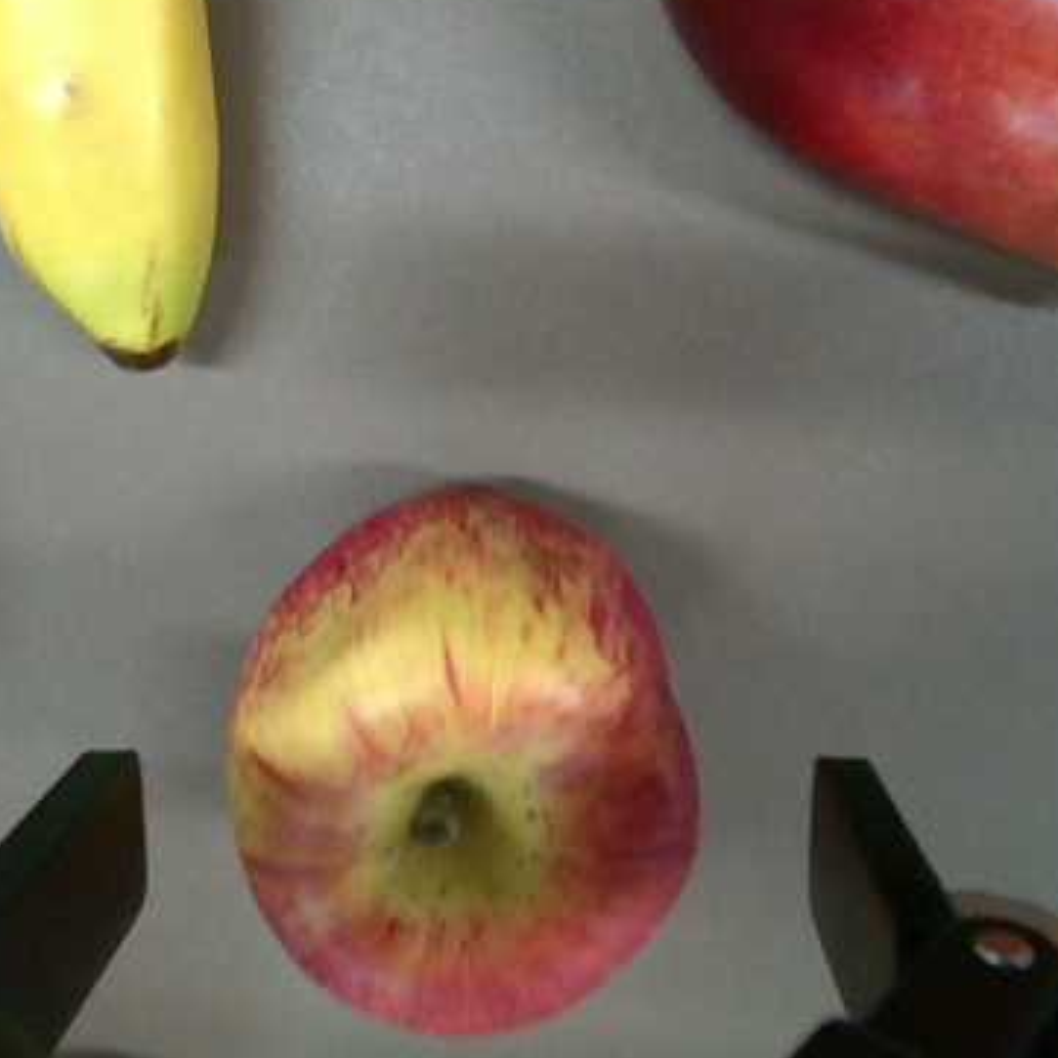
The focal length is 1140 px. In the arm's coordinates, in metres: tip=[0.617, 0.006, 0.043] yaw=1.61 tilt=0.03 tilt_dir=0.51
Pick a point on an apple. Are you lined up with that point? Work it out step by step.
Apple: at (467, 757)
Going straight down, the gripper lands at: (477, 820)
Offset right in the image ≈ 0.000 m
Offset up in the image ≈ 0.017 m
Image right, in the arm's axes = (cos(yaw), sin(yaw)) = (cos(1.61), sin(1.61)) = (-0.039, 0.999)
Image up, in the arm's axes = (-sin(yaw), cos(yaw)) = (-0.999, -0.039)
Move = offset right * image right + offset up * image up = 0.000 * (-0.039, 0.999) + 0.017 * (-0.999, -0.039) = (-0.017, -0.001) m
Goal = tip + move = (0.617, 0.006) + (-0.017, -0.001) = (0.600, 0.005) m
Distance to move = sqrt((-0.017)^2 + (-0.001)^2) = 0.017 m
Lined up (within 0.02 m)? 0.017 < 0.02, so yes
